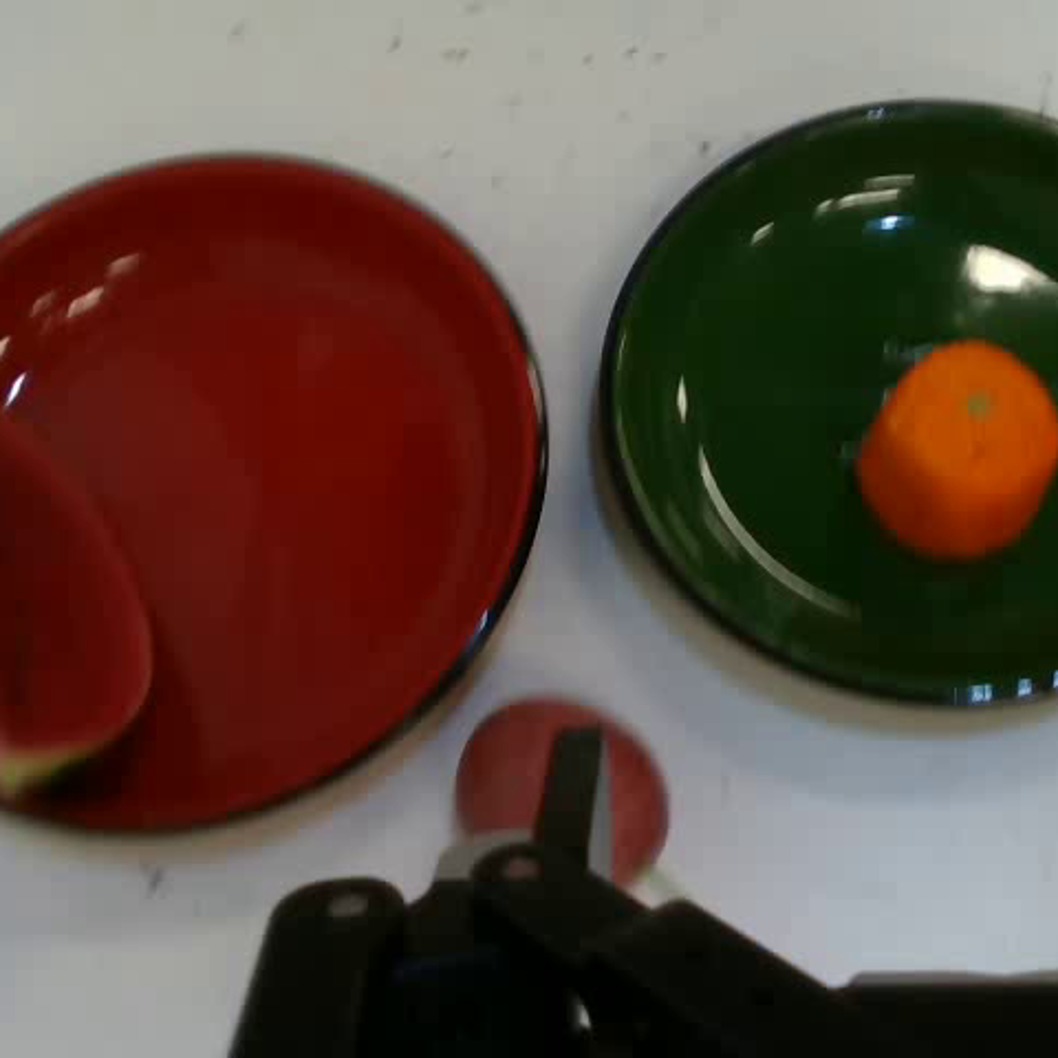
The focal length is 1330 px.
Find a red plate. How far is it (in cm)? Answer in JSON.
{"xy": [281, 373], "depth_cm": 48.8}
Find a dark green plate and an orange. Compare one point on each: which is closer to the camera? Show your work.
Dark green plate: pixel (878, 232), depth ~ 50.3 cm
Orange: pixel (962, 452), depth ~ 41.9 cm
Comparison: 41.9 < 50.3
Closer: orange
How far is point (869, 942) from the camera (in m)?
0.411
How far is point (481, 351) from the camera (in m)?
0.469
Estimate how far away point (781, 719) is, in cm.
43.8
